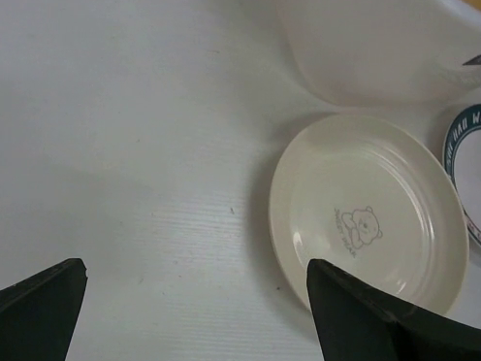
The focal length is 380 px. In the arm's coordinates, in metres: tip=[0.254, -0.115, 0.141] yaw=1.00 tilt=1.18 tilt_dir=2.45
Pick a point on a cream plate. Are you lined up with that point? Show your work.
Cream plate: pixel (363, 200)
Where the gripper would land if lowered straight down: (154, 296)
Offset right in the image ≈ 0.184 m
Offset up in the image ≈ 0.089 m
Image right, in the arm's axes = (cos(yaw), sin(yaw)) = (cos(1.00), sin(1.00)) = (0.540, 0.841)
Image up, in the arm's axes = (-sin(yaw), cos(yaw)) = (-0.841, 0.540)
Move = offset right × image right + offset up × image up = 0.184 × (0.540, 0.841) + 0.089 × (-0.841, 0.540) = (0.025, 0.203) m
New position = tip + move = (0.254, -0.115) + (0.025, 0.203) = (0.279, 0.088) m
Length of the move = √(0.025² + 0.203²) = 0.205 m
Lined up (within 0.02 m)? 0.205 ≥ 0.02, so no
